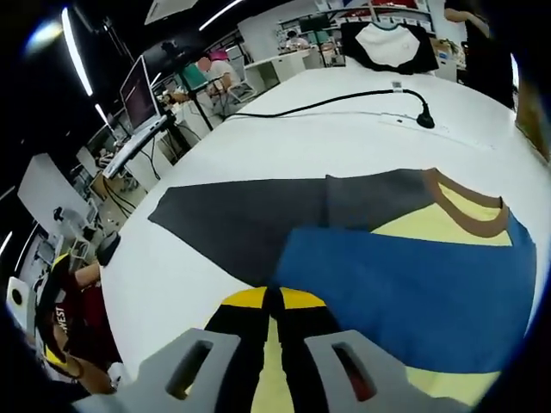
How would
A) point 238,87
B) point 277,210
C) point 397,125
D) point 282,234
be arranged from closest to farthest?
point 282,234, point 277,210, point 397,125, point 238,87

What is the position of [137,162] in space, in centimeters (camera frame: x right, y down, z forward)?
(-139.3, -44.7, 143.8)

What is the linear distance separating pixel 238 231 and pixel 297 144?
170 mm

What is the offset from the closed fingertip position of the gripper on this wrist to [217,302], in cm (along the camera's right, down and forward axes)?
(-6.8, 4.2, 3.0)

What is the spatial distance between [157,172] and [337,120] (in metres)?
1.95

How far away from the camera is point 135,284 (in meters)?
0.21

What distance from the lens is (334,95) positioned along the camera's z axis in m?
0.39

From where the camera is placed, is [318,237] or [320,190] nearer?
[318,237]

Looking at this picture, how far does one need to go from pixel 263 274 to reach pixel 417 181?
0.642ft

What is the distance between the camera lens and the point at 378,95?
0.33 meters

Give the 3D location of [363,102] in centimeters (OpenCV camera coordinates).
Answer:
(20.0, -22.8, 31.9)

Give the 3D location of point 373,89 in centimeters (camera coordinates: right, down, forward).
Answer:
(26.8, -31.2, 36.0)

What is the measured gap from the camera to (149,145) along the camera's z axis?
58.15 inches

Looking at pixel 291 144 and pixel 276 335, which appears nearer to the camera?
pixel 276 335

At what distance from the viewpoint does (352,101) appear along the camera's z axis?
34.0 cm

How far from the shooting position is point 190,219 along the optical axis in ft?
0.83

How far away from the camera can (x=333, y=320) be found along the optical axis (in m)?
0.07

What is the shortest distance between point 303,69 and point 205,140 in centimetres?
324.5

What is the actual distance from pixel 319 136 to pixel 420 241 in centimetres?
22.3

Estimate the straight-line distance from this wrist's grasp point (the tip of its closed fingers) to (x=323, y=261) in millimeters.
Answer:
34

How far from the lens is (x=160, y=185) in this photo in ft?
1.28

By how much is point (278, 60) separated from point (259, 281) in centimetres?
342.2

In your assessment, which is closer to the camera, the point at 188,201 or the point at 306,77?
the point at 188,201

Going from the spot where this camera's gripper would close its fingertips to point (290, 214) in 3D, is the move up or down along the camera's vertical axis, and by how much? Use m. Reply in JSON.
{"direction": "up", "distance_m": 0.046}

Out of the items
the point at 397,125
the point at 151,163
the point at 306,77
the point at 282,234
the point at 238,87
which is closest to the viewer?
the point at 282,234

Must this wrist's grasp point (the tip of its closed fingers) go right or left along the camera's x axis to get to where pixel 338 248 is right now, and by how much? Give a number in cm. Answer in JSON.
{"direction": "right", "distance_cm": 4.4}

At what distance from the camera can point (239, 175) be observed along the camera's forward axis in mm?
280
